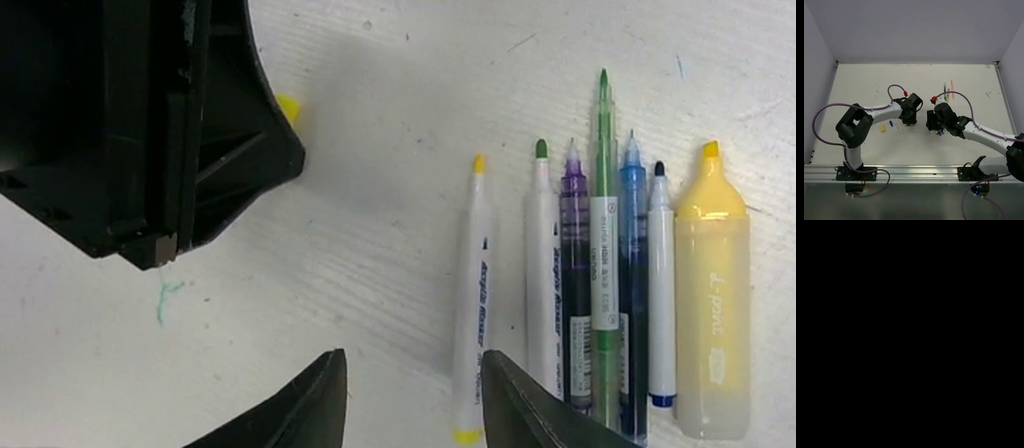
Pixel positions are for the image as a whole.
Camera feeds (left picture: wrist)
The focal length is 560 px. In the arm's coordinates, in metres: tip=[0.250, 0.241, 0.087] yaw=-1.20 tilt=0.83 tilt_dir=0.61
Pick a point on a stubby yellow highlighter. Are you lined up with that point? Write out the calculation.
Stubby yellow highlighter: at (711, 306)
Where the gripper would land if it went straight down: (461, 304)
Gap right in the image ≈ 0.089 m
Gap up in the image ≈ 0.003 m
Image right, in the arm's axes = (cos(yaw), sin(yaw)) = (cos(-1.20), sin(-1.20)) = (0.362, -0.932)
Image up, in the arm's axes = (-sin(yaw), cos(yaw)) = (0.932, 0.362)
Move = gap right × image right + gap up × image up = 0.089 × (0.362, -0.932) + 0.003 × (0.932, 0.362) = (0.035, -0.082) m
Goal = tip + move = (0.250, 0.241) + (0.035, -0.082) = (0.285, 0.159) m
Length of the move = √(0.035² + (-0.082)²) = 0.089 m
Lined up (within 0.02 m)? 0.089 ≥ 0.02, so no
